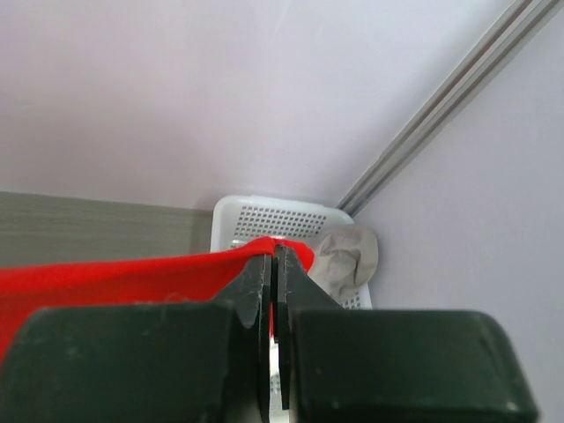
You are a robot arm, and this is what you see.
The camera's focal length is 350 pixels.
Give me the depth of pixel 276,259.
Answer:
123mm.
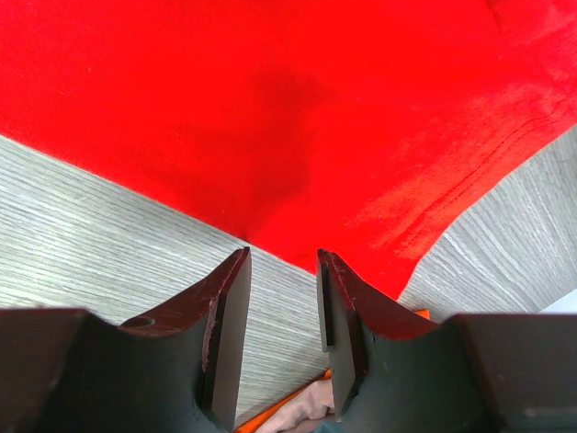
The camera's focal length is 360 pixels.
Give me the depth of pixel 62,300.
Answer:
152mm.
